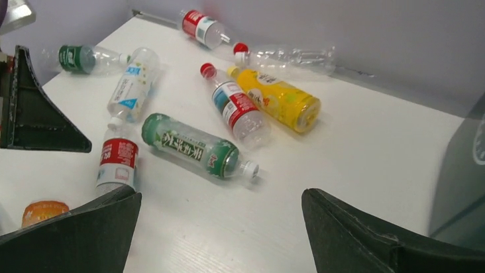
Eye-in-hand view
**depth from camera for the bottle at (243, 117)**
49.7 centimetres

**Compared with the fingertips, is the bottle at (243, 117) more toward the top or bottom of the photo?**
top

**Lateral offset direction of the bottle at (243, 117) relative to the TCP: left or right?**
right

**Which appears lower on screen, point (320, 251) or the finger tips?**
point (320, 251)

